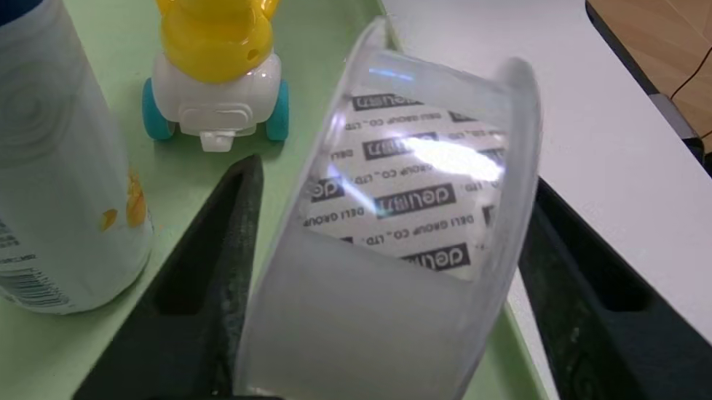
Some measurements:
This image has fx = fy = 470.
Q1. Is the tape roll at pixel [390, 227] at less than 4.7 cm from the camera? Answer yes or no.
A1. no

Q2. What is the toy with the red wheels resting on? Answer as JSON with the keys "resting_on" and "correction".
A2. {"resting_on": "a light green surface", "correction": "the toy's wheels are teal, not red"}

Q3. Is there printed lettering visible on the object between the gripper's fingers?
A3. Yes, there is.

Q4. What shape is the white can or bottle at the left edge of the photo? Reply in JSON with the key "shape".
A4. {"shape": "cylindrical"}

